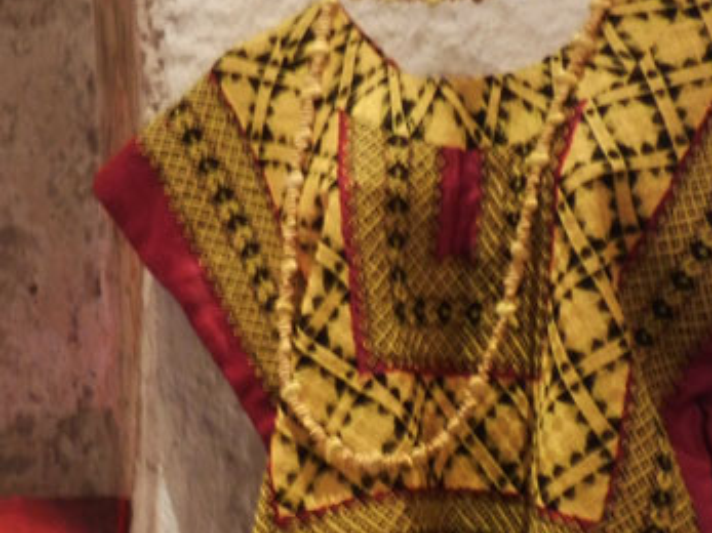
The distance from the camera to the blouse sleeve seen at (208, 226) is 1.73 m.
The depth of the beaded amber necklace seen at (520, 238) is 1.69 m.
The depth of the yellow embroidered blouse seen at (575, 370) is 1.63 m.
From the lens, point (620, 404) is about 1.63 m away.
Point (509, 107) appears at a camera distance of 1.74 m.
